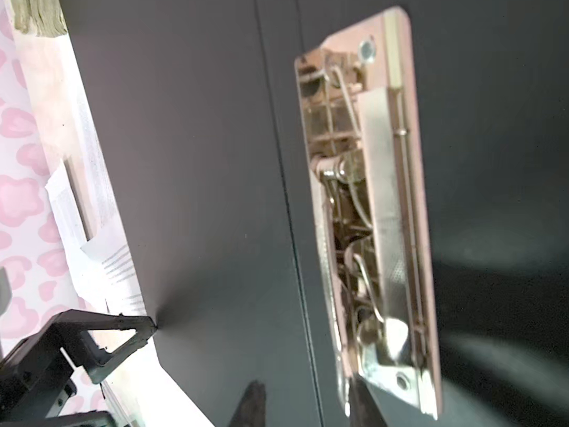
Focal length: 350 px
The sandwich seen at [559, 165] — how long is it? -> not in this picture
